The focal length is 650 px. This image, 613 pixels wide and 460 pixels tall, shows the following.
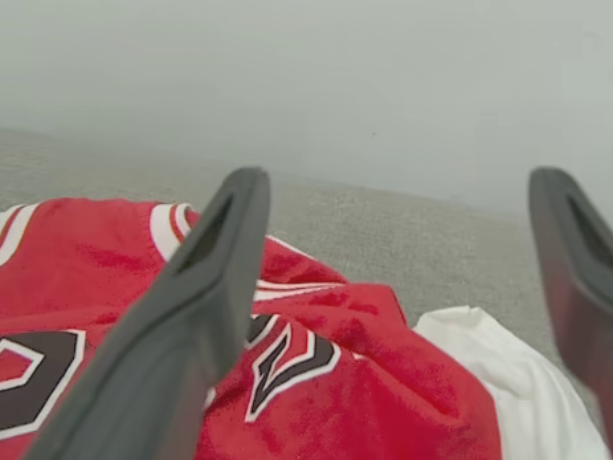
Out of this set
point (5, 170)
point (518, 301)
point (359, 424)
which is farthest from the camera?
point (5, 170)

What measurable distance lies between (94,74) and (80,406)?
0.626m

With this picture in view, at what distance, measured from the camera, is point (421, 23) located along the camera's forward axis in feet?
1.813

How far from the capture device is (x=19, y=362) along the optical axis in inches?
9.34

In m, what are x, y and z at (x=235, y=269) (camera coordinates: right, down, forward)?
(-0.010, 0.005, 0.092)

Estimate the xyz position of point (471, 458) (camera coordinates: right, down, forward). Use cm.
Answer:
(5.5, 7.5, 21.5)

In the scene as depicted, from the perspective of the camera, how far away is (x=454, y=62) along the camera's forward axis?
1.847ft

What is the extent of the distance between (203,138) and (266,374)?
1.471ft

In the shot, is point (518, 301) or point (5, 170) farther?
point (5, 170)

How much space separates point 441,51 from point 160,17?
0.264 m

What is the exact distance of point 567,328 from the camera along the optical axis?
8.3 cm

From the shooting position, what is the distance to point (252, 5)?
57.9 cm

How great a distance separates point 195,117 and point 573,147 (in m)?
0.369

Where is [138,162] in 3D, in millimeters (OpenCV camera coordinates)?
(-116, -48, 466)

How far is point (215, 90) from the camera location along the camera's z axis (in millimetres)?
628

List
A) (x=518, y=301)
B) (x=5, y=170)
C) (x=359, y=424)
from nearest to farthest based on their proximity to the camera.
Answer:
(x=359, y=424), (x=518, y=301), (x=5, y=170)

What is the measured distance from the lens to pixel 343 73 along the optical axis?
59.1 cm

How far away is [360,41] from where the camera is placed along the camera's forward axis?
57.2 centimetres

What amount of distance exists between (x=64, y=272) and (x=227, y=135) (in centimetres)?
34.8

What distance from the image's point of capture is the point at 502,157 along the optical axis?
1.958 feet

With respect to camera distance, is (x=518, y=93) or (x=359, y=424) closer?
(x=359, y=424)

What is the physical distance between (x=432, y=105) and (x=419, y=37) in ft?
0.215

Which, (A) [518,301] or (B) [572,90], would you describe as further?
(B) [572,90]
